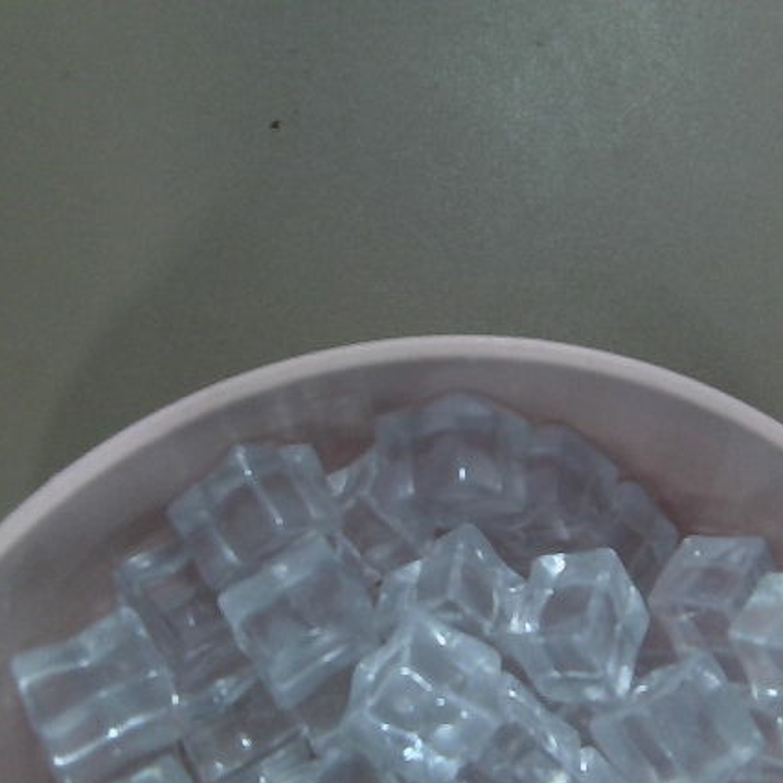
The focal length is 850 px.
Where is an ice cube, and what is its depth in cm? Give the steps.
Position in the image: (298, 616)
Endpoints: (250, 656), (361, 577)
Apparent size = √((361 − 250)² + (656 − 577)²) = 136 px
Physical size ≈ 2.6 cm
Distance = focal length × physical size / apparent size = 850 × 2.6 / 136 = 16.2 cm
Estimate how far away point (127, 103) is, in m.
0.222
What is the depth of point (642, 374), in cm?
13.6
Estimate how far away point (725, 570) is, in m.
0.171
